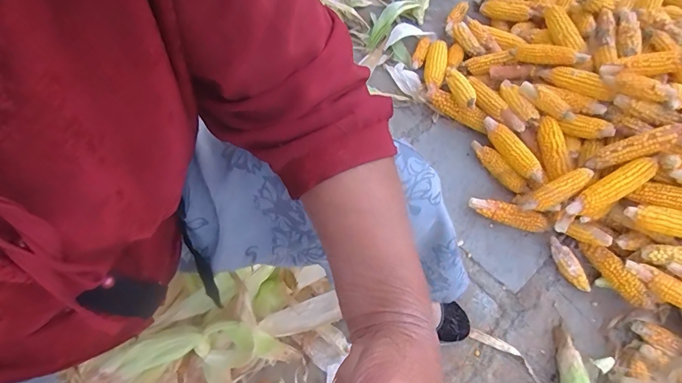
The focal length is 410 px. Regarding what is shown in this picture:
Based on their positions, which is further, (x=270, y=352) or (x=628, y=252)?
(x=628, y=252)

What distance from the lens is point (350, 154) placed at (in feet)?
0.942

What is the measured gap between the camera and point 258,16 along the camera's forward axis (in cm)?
22.6

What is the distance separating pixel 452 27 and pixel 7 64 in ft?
3.354

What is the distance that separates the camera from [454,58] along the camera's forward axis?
39.84 inches

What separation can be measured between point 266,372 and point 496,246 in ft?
1.637

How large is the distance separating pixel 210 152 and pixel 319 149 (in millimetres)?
155

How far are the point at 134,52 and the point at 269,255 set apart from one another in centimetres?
26.5

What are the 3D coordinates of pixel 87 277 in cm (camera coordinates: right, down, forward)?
(-15.1, 5.1, 24.2)

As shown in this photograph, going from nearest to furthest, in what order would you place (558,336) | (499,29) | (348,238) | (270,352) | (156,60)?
(156,60), (348,238), (270,352), (558,336), (499,29)

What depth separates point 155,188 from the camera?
0.908 ft

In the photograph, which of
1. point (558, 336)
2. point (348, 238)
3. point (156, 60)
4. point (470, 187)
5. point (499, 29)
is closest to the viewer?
point (156, 60)

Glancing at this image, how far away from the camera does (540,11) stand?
3.302 feet

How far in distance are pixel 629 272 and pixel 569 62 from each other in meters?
0.444

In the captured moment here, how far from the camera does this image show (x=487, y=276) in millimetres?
792

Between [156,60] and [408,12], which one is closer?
[156,60]

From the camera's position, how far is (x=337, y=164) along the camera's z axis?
0.943 ft

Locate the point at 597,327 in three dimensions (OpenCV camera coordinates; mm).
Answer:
(492, 260, 780)

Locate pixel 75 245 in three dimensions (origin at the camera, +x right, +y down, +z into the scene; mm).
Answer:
(-152, 31, 233)

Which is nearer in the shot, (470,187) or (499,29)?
(470,187)

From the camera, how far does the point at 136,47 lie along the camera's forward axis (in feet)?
0.681

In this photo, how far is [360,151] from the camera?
289mm

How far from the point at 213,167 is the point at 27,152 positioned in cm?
19.8
